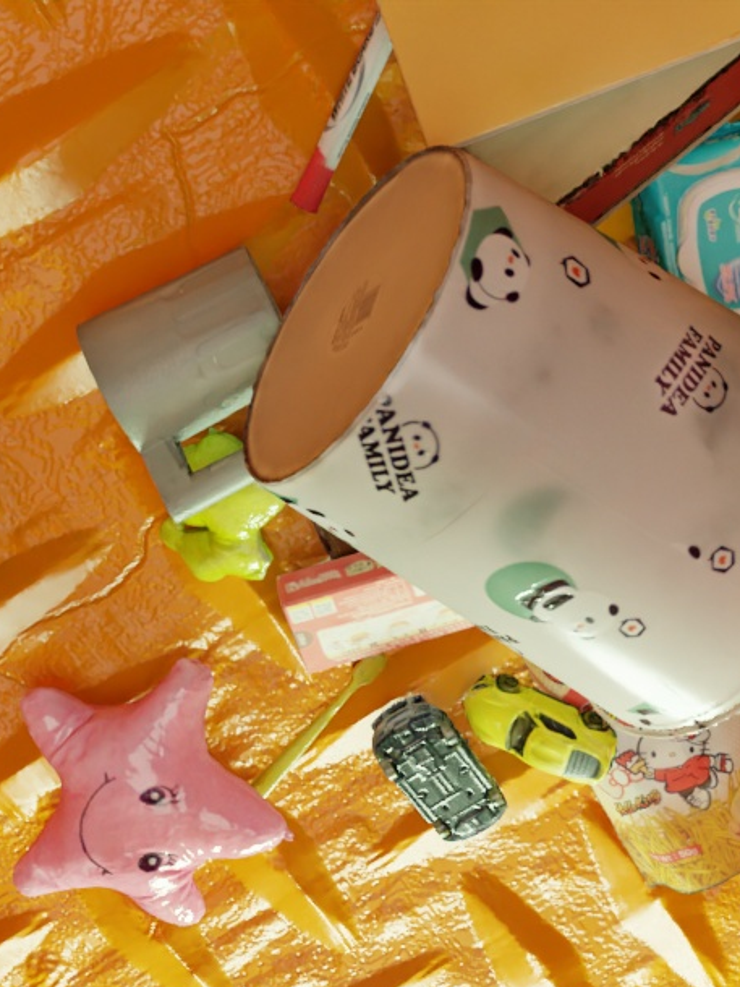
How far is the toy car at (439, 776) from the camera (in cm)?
98.1
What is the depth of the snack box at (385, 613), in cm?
91.3
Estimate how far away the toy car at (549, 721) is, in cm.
95.7
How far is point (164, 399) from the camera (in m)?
0.78
